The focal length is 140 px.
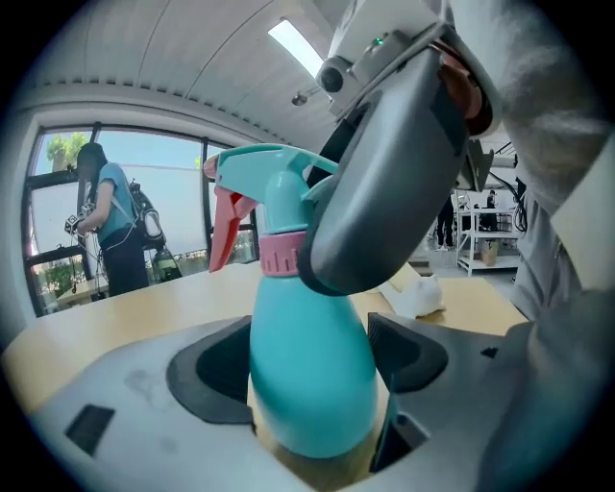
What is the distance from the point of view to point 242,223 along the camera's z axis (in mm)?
2569

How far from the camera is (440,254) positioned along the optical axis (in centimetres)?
228.3

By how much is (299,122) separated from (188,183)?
2217 millimetres

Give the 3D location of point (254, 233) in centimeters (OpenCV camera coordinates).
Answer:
(-114.8, -23.7, 282.3)

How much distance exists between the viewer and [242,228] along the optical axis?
2564 mm

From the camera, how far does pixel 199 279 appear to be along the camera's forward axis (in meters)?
0.513

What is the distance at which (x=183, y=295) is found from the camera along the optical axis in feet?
1.169

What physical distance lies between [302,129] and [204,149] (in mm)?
1898

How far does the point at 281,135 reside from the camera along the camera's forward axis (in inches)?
103.43

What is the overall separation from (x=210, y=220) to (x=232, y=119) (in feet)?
5.696

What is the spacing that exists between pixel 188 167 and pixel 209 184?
42.5 cm

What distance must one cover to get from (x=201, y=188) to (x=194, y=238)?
78.8 centimetres

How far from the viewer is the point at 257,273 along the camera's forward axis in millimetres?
545

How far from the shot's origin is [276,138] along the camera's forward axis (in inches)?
105.31

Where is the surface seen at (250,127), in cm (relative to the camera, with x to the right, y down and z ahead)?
(-110.3, -216.5, 210.0)

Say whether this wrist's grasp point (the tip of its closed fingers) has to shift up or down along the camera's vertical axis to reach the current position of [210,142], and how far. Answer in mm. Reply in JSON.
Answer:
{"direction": "up", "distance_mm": 1813}

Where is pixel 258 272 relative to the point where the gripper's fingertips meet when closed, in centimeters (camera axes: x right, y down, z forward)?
(-21.6, 5.5, 44.9)

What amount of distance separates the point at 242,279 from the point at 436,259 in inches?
128.50

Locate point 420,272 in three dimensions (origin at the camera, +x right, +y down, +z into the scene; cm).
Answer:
(179.8, 44.1, 203.1)

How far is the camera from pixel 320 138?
9.484 ft

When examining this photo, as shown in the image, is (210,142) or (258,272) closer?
(258,272)
